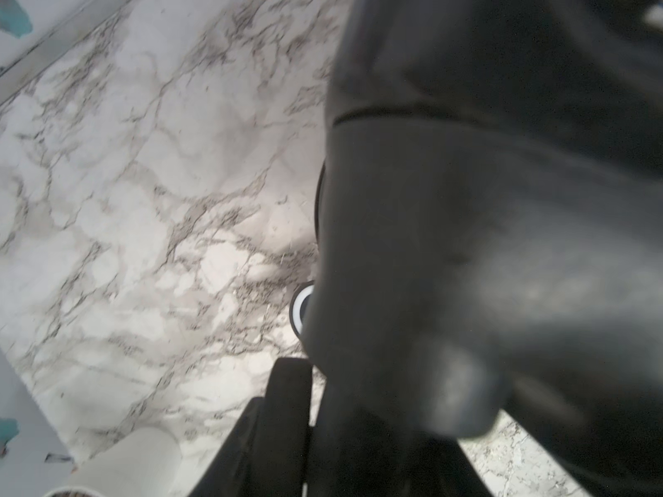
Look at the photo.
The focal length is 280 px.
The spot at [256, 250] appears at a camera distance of 28 centimeters.
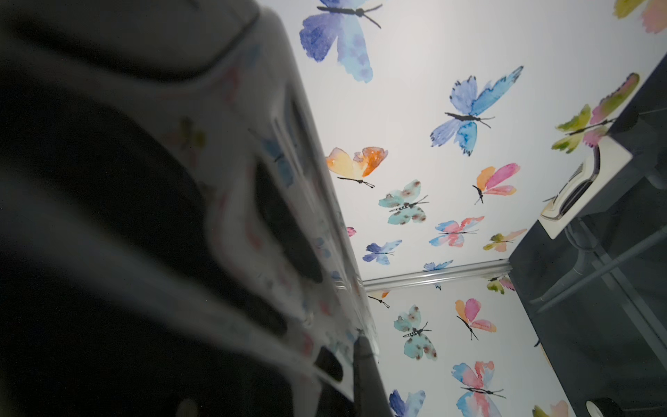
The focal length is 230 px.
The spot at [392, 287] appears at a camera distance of 82 centimeters.
